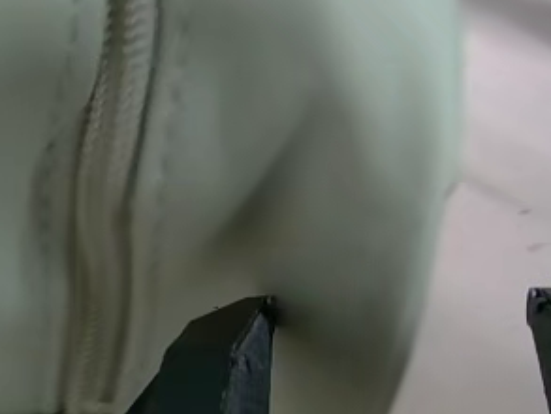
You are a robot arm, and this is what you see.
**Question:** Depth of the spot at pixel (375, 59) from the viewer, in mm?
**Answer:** 85 mm.

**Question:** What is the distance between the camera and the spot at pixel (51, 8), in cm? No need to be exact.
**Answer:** 8 cm from the camera.

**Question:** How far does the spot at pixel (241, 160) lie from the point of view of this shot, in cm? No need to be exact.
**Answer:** The camera is 9 cm from the spot at pixel (241, 160).

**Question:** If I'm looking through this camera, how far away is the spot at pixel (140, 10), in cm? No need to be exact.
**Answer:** Roughly 8 cm from the viewpoint.

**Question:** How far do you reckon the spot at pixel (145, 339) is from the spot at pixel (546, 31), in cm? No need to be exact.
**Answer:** They're about 38 cm apart.

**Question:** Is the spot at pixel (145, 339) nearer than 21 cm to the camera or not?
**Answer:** yes

